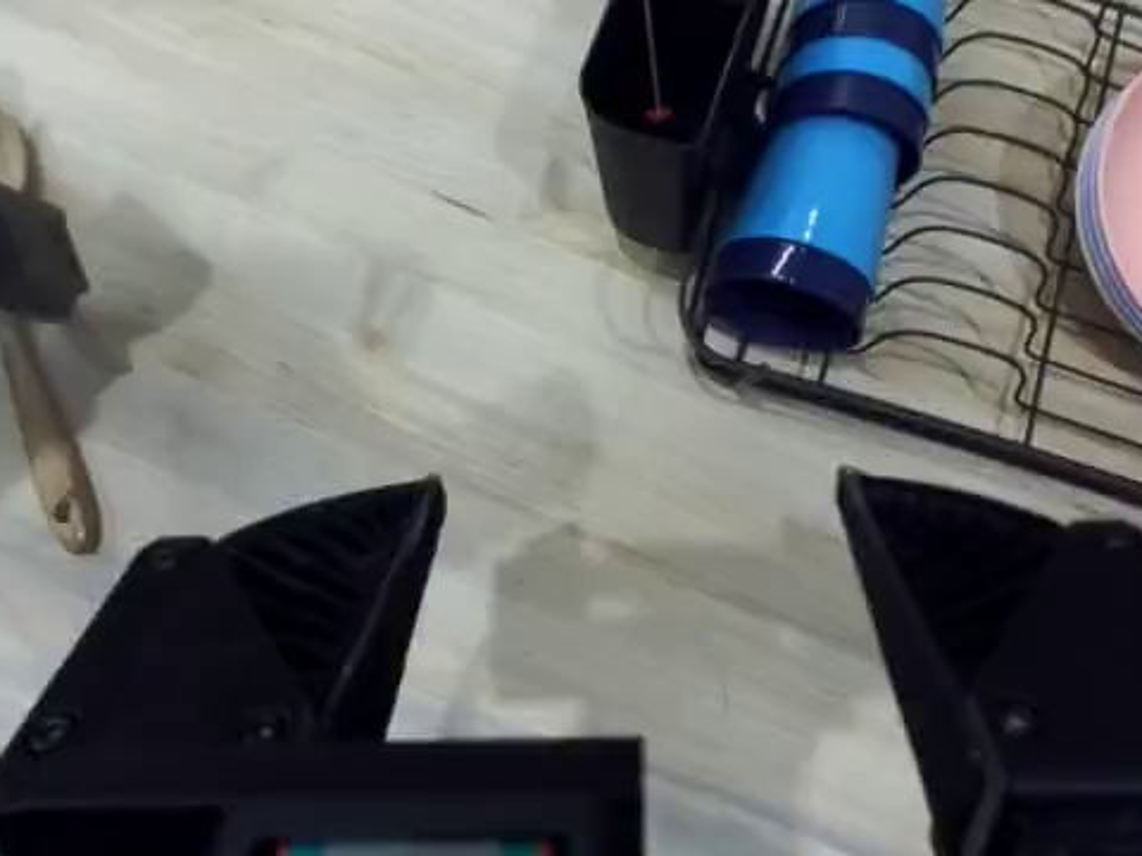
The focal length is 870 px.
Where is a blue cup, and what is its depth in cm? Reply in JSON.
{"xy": [795, 260], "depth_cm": 36.4}
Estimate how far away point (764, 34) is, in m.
0.456
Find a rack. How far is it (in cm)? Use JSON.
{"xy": [995, 367], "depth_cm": 46.2}
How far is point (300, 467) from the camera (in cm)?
43.0
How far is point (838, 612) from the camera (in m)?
0.437
